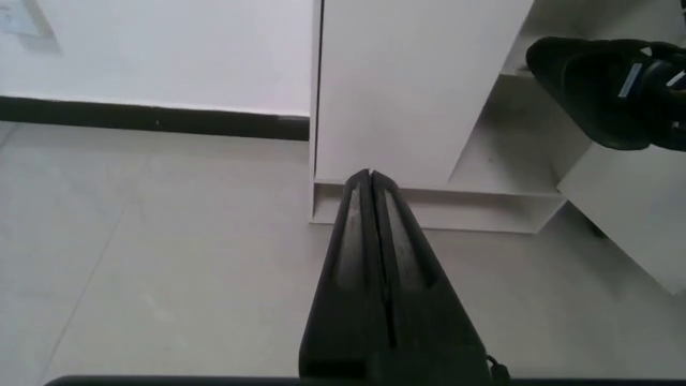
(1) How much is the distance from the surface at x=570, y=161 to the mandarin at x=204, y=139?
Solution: no mandarin in this image
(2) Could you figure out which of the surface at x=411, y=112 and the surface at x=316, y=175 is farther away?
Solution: the surface at x=316, y=175
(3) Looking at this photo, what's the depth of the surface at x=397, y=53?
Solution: 49.0 centimeters
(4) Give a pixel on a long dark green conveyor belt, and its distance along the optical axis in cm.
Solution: not in view
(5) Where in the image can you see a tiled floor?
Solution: x=160, y=247
